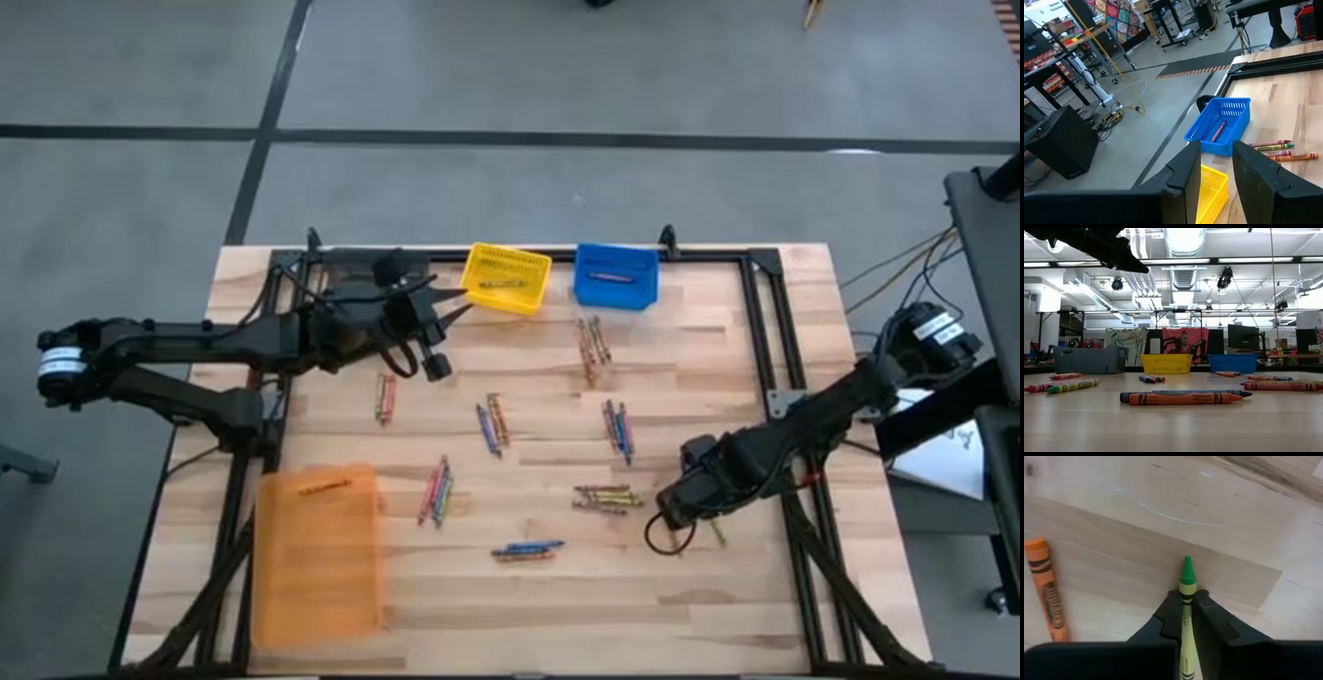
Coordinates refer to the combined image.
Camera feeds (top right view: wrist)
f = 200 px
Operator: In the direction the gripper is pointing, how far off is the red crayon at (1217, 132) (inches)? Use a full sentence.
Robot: Depth-wise, along the approach, the red crayon at (1217, 132) lies in front of the fingers by 14.3 in.
